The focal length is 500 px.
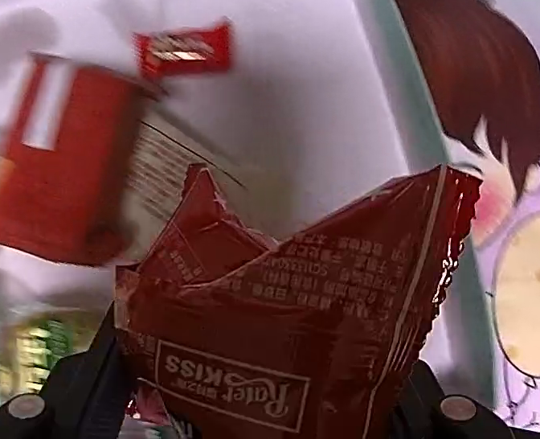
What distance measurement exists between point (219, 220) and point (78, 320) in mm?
77

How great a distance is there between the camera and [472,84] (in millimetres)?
200

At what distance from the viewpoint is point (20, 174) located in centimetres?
14.6

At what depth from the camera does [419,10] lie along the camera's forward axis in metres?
0.210

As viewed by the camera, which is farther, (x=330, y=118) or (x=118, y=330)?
(x=330, y=118)

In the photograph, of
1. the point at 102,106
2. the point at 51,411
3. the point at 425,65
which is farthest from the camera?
the point at 425,65

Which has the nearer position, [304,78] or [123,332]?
[123,332]

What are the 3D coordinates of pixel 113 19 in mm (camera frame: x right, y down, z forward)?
(-75, -96, 216)

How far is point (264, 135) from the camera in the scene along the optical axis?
19.9cm

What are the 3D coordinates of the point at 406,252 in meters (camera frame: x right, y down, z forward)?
(0.022, 0.005, 0.077)

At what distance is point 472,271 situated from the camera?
0.157m

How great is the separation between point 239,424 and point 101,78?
12.1 centimetres

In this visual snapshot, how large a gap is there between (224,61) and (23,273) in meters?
0.120

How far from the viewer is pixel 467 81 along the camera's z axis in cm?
20.1

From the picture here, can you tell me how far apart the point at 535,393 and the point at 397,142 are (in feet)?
0.386

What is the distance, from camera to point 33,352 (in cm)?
15.3

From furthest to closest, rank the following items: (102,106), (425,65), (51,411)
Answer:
(425,65) > (102,106) > (51,411)

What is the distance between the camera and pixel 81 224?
0.144 meters

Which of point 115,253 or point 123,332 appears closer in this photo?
point 123,332

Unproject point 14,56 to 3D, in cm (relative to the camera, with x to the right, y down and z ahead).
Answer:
(-12.5, -7.9, 21.1)

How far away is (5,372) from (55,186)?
71 millimetres

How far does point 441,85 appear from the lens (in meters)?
0.199
